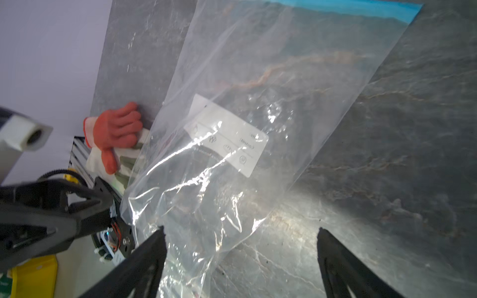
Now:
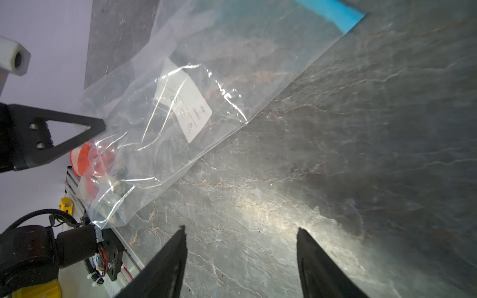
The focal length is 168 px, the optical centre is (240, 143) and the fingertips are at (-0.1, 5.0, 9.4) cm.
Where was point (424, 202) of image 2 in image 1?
out of view
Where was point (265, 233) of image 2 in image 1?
[327, 222]
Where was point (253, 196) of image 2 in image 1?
[316, 183]
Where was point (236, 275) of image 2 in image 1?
[285, 262]
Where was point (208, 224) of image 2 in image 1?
[253, 208]
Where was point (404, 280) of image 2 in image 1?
out of view
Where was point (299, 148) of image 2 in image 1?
[381, 137]
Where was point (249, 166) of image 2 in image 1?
[314, 151]
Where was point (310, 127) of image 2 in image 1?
[399, 115]
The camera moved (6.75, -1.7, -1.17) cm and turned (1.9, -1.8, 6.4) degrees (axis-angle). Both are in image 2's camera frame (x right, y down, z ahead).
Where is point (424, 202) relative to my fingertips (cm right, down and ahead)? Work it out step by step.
In image 1: out of view, so can't triangulate
Estimated depth ≈ 10.3 cm
Right of the camera ≈ 11.3 cm
Down from the camera ≈ 3.4 cm
From the fingertips = (right, down, depth) - fingertips = (11.3, 3.4, 10.3) - (-0.1, 5.0, 9.4) = (11.4, -1.6, 0.9) cm
Is that point where the fingertips would close? no
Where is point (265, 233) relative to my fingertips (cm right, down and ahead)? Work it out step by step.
In image 1: (327, 222)
Lens distortion: small
With the camera's turn undone = (327, 222) rotated by (-1.9, 1.8, -6.4) degrees = (344, 219)
Shift in x = 344 - 265 = 79 px
Pixels from centre = 344 - 240 = 104 px
Depth = (focal length × move right - pixels from centre × move ahead) / shift = (168 × 6.75 - 104 × (-1.17)) / 79 = (1134 - (-121.68)) / 79 = 1255.68 / 79 = 15.9 cm
Right of the camera ≈ 2.3 cm
Down from the camera ≈ 8.0 cm
From the fingertips = (right, down, depth) - fingertips = (2.3, 8.0, 15.9) - (-0.1, 5.0, 9.4) = (2.4, 3.0, 6.5) cm
Is that point where the fingertips would close? no
